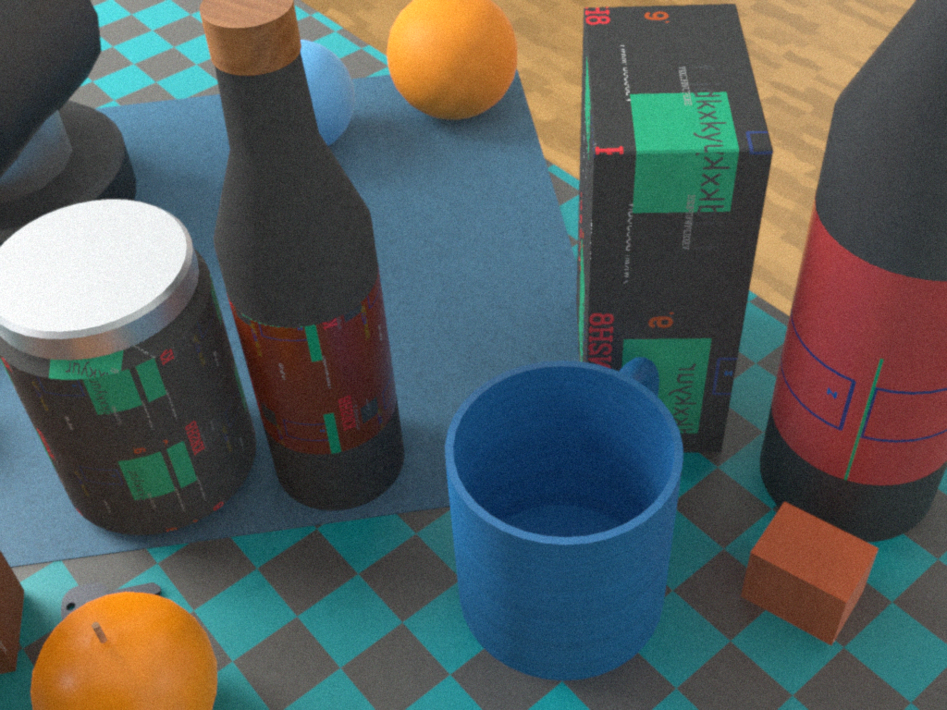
- distance from camera to the box at (670, 201): 420 mm
- distance from camera to the mug at (563, 483): 491 mm
- distance from camera to the point at (113, 393): 435 mm
- distance from camera to the block at (807, 572): 440 mm
- distance from camera to the bottle at (300, 269): 410 mm
- distance from camera to the point at (800, 562): 444 mm
- the point at (413, 648) or the point at (568, 346) in front: the point at (413, 648)
- the point at (636, 334) vs the point at (52, 204) nearer camera: the point at (636, 334)
